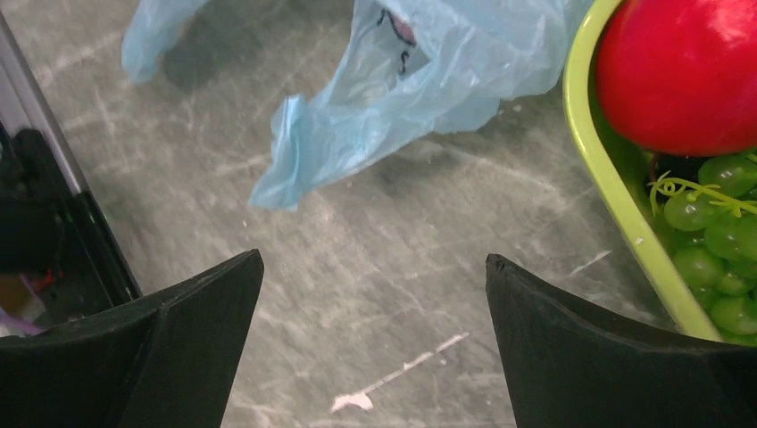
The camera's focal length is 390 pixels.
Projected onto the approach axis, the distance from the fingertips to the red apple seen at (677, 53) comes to 4.5 cm.
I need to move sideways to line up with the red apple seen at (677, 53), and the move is 10.6 cm right.
